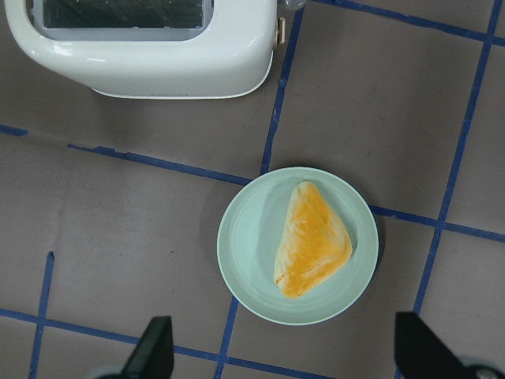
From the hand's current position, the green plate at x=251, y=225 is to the left.
